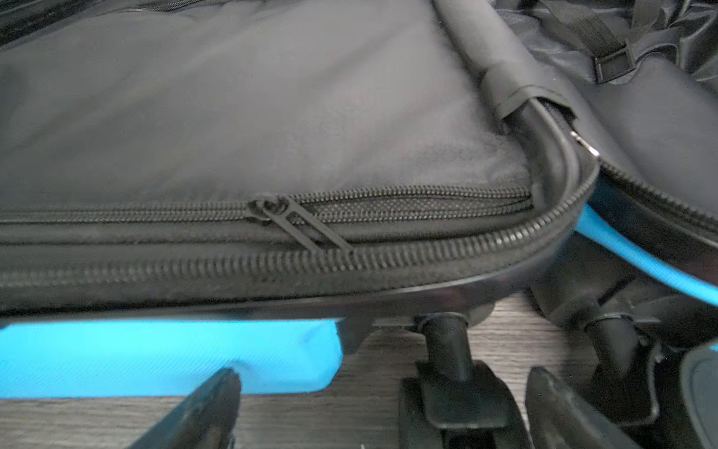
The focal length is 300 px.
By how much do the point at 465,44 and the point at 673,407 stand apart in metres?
0.177

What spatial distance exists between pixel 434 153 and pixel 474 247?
47 mm

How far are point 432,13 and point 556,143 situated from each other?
185 mm

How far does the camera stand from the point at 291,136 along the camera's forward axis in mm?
123

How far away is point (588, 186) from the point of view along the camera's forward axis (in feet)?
0.269

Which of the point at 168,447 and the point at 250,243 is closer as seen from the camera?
the point at 168,447

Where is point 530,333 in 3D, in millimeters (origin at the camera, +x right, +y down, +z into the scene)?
(101, 60, 169)

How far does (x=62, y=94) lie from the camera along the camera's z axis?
14.7 cm

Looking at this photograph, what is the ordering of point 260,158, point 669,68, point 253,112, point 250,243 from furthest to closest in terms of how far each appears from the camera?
point 669,68 > point 253,112 > point 260,158 > point 250,243

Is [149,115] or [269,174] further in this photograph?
[149,115]

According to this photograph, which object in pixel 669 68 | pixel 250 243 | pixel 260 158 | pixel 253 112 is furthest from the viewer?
pixel 669 68

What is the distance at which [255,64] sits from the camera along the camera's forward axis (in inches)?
6.61

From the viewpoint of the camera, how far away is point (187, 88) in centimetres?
15.1

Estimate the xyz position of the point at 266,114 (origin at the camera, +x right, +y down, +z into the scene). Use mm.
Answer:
(-41, -46, 134)

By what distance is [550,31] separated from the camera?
311 mm

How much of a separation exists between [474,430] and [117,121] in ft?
0.579

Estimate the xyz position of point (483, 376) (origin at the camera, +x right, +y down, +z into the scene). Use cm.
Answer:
(4.5, 5.1, 10.4)

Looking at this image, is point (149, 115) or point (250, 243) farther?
point (149, 115)

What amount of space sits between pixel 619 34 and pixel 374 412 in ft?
1.375

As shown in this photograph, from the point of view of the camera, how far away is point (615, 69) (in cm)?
28.0

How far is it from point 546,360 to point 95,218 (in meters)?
0.208

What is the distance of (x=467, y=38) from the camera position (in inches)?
6.46

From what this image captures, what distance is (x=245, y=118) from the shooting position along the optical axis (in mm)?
132
